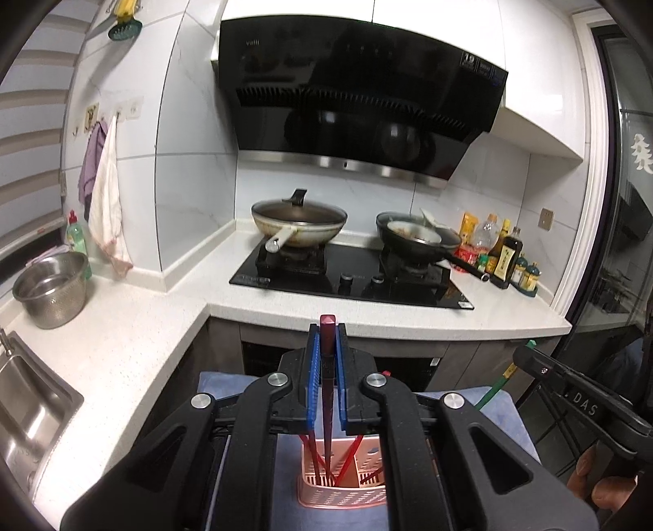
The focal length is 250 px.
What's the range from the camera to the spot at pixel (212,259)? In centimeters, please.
About 79.3 centimeters
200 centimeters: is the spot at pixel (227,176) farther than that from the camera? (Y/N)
N
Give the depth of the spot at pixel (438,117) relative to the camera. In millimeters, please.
About 690 millimeters
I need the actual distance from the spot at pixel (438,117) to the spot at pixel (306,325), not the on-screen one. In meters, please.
About 0.783 meters
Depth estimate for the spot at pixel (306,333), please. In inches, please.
About 24.2 inches
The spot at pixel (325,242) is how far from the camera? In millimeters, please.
About 796 millimeters
